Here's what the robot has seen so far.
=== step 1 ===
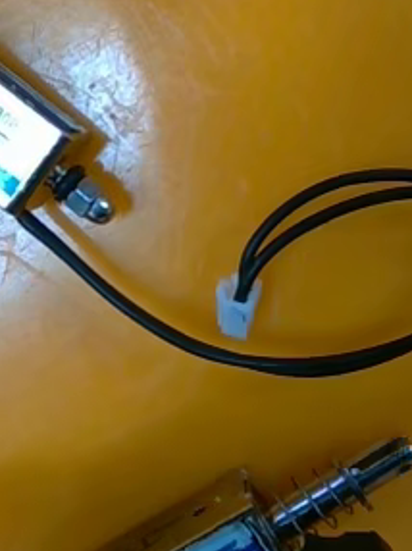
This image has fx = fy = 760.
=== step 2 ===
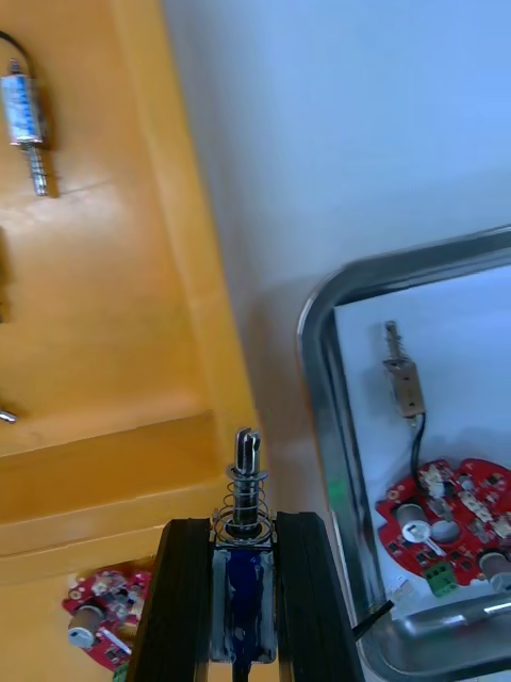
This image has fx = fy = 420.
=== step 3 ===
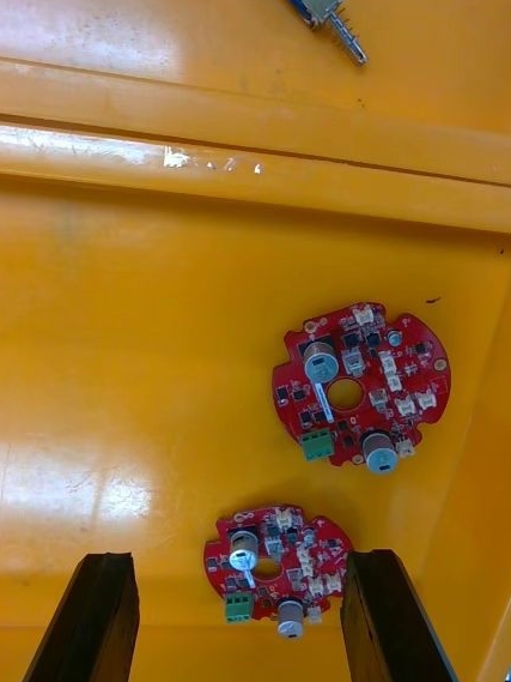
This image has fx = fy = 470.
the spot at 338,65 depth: 8 inches
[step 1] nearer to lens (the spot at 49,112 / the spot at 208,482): the spot at 49,112
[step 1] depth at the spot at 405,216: 4 inches
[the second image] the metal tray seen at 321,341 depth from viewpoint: 8 inches
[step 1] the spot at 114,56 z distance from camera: 4 inches
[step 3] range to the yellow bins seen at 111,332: 9 inches
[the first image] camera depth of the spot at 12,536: 5 inches
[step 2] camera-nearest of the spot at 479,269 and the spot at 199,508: the spot at 199,508
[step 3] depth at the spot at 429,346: 9 inches
